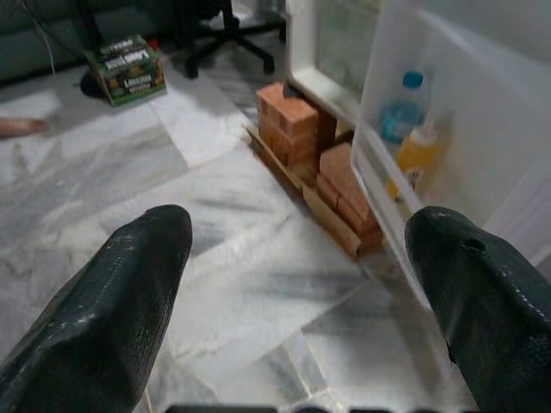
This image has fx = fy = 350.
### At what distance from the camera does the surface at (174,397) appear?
The surface at (174,397) sits about 71.8cm away.

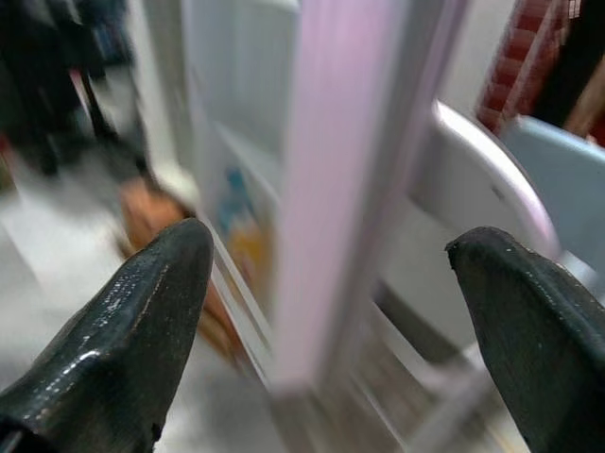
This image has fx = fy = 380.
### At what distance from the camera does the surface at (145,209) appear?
The surface at (145,209) sits about 102.6cm away.

